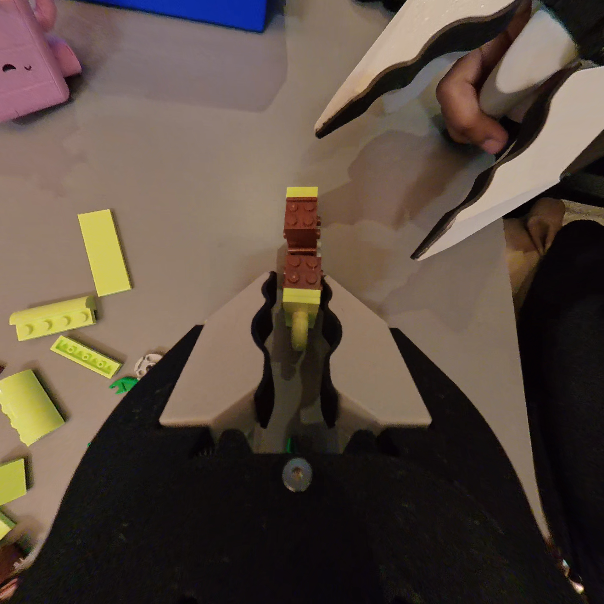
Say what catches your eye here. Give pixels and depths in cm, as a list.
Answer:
- flat tile (104, 251): 14.0 cm
- thin plate (85, 356): 13.1 cm

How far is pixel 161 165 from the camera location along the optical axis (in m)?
0.157

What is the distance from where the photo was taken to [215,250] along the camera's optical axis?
0.156m

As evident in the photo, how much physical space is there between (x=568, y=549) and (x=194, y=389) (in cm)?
29.8

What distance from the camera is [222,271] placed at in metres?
0.155

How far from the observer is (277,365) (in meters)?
0.153

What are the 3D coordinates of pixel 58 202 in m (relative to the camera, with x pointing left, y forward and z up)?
(0.137, 0.142, 0.056)

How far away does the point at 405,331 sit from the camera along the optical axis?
17.3 cm

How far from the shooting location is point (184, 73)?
169 mm

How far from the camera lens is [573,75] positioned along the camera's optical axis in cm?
10.1

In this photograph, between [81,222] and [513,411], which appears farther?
[513,411]

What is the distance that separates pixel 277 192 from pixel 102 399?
0.157m

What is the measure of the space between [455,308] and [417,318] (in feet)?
0.105

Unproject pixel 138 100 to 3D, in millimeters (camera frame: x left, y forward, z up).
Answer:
(103, 161, 128)

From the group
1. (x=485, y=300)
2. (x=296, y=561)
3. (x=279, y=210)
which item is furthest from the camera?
(x=485, y=300)

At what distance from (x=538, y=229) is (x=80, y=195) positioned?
1.321 ft

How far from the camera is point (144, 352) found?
14.0 centimetres

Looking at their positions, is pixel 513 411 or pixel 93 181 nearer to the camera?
pixel 93 181
